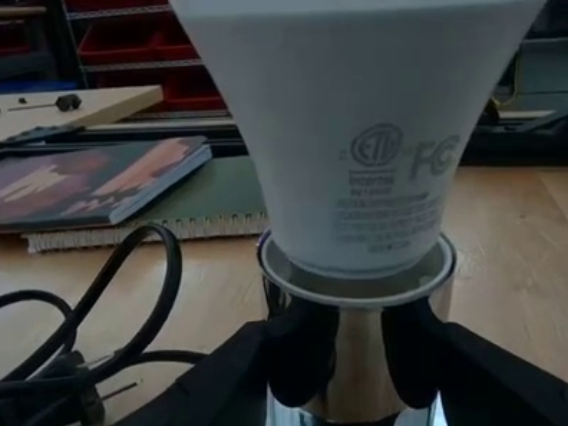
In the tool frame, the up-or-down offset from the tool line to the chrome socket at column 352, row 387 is 0.001 m down.
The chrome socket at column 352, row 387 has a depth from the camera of 0.094 m.
